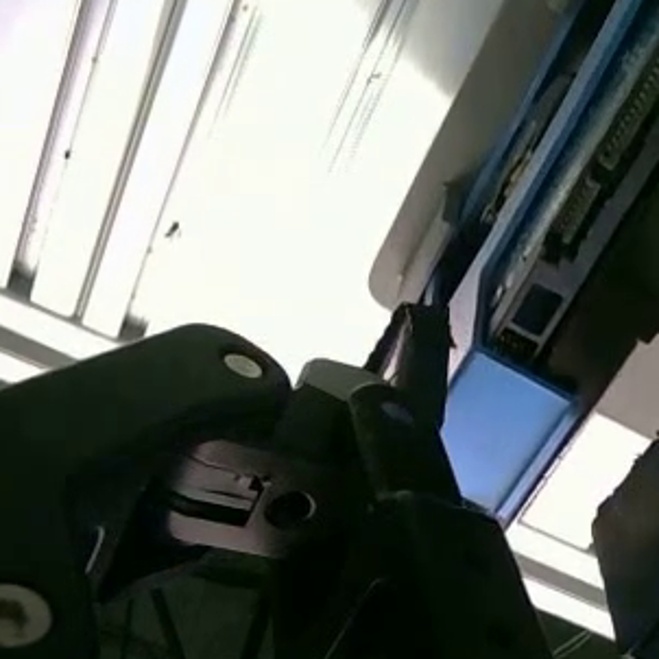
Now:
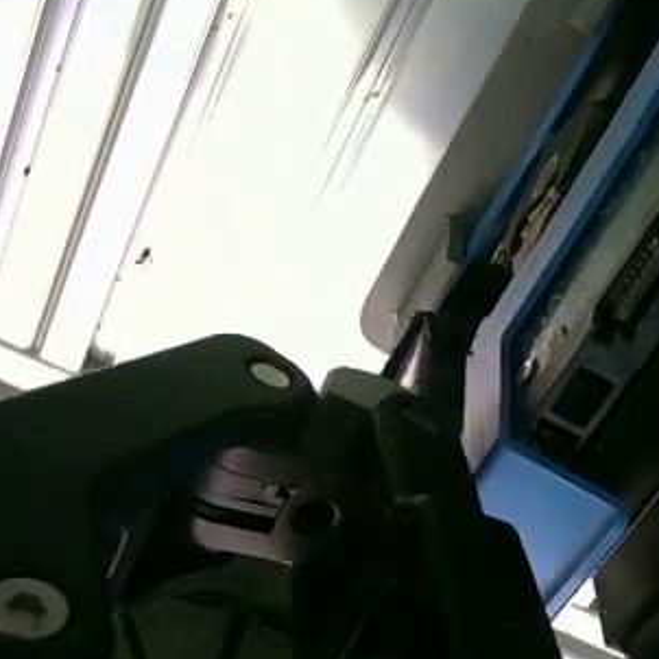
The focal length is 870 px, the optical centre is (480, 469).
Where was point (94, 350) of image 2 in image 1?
[130, 317]
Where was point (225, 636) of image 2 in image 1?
[254, 615]
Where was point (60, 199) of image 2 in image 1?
[97, 179]
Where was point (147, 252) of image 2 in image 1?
[175, 225]
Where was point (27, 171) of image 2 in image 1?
[67, 154]
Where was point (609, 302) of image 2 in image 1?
[557, 230]
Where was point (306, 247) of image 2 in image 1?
[318, 217]
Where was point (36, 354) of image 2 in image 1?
[78, 321]
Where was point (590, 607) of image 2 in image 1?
[589, 549]
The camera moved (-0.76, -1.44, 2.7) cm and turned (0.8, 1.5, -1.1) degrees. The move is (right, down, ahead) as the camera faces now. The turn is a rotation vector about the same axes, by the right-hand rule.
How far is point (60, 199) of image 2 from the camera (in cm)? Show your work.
In image 1: (97, 179)
Lens distortion: small
Corrected for the turn = (97, 179) rotated by (-0.8, -1.5, 1.1) degrees = (77, 182)
Shift in x = 77 - 60 = 17 px
Pixels from centre = 77 - 480 = -403 px
Depth = (focal length × move right - pixels from centre × move ahead) / shift = (870 × (-0.76) - (-403) × 2.7) / 17 = (-661.2 - (-1088.1)) / 17 = 426.9 / 17 = 25.1 cm
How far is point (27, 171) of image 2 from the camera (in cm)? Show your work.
In image 1: (67, 154)
Lens distortion: small
Corrected for the turn = (67, 154) rotated by (-0.8, -1.5, 1.1) degrees = (47, 156)
Shift in x = 47 - 27 = 20 px
Pixels from centre = 47 - 480 = -433 px
Depth = (focal length × move right - pixels from centre × move ahead) / shift = (870 × (-0.76) - (-433) × 2.7) / 20 = (-661.2 - (-1169.1)) / 20 = 507.9 / 20 = 25.4 cm
